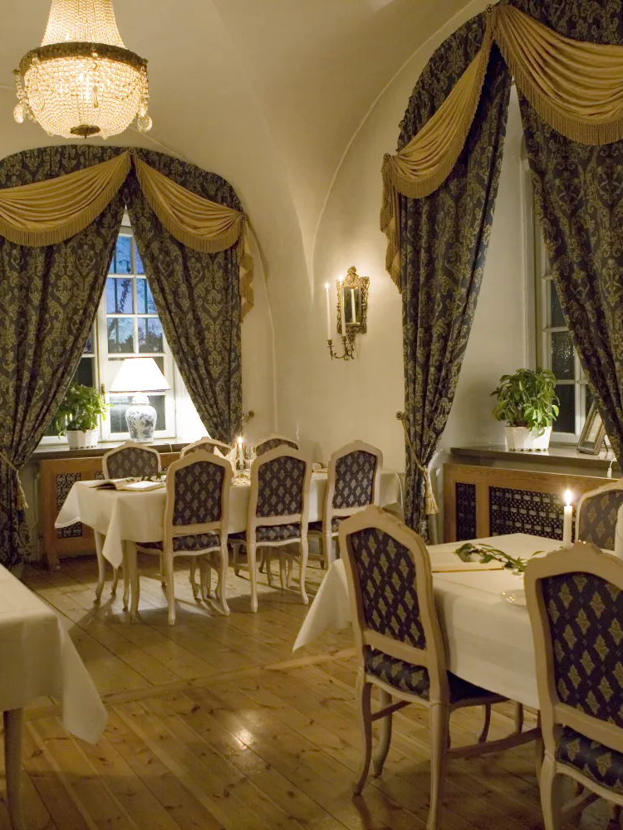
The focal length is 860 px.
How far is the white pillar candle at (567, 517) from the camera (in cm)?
272.1
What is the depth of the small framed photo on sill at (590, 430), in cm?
538.7
